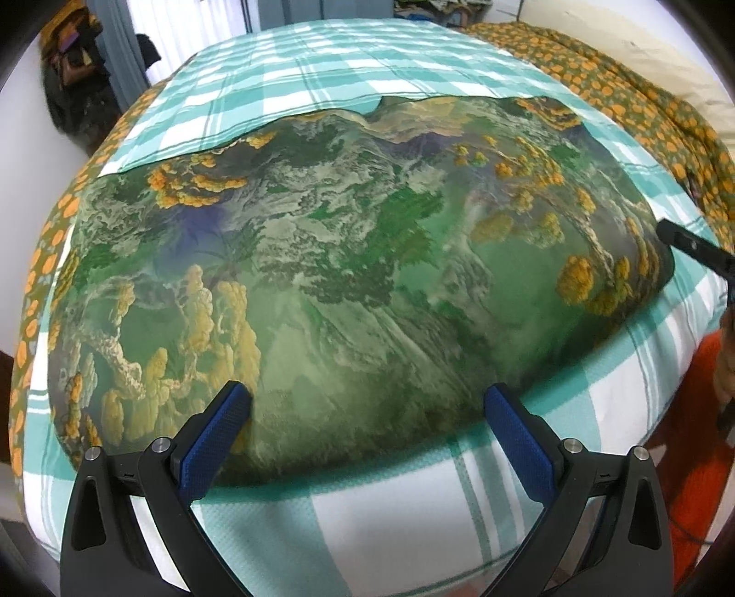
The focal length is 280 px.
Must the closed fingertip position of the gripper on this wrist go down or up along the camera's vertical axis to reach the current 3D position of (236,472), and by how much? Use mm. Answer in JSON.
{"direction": "down", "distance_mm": 39}

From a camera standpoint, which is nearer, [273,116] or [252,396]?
[252,396]

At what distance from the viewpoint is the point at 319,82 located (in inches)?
14.55

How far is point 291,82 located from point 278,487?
0.556 metres

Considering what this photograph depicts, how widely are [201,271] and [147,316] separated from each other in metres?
0.043

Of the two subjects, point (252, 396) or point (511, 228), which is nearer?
point (252, 396)

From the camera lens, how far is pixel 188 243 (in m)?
0.149

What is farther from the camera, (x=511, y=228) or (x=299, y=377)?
(x=511, y=228)

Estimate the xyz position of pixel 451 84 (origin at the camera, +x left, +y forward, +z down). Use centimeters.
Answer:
(-15.7, 39.1, -40.5)

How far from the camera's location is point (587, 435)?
0.392ft

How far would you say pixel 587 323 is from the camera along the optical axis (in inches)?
4.84

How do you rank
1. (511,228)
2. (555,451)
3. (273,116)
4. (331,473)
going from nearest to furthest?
(555,451)
(331,473)
(511,228)
(273,116)

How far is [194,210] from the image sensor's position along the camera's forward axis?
0.162m

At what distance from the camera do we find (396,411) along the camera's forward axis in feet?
0.365

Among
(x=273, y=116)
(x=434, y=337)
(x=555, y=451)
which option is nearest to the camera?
(x=555, y=451)

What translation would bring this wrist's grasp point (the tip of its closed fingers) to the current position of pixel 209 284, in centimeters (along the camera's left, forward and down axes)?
(8.4, 0.6, -4.5)

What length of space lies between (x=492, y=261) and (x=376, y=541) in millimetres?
148

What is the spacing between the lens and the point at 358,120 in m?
0.201

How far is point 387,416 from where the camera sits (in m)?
0.111

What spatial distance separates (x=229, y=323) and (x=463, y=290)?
11.6 cm

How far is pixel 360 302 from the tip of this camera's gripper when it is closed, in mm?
35

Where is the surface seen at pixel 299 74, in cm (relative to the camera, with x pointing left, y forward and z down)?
(12.9, 40.1, -43.9)

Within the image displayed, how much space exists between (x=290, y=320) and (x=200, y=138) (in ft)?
1.156

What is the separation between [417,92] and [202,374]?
0.463 meters

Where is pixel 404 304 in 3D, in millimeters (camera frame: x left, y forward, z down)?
(-18, 134, 1)

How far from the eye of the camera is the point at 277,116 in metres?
0.309

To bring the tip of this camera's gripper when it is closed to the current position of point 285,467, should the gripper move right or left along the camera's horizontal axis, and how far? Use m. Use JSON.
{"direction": "left", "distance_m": 0.033}
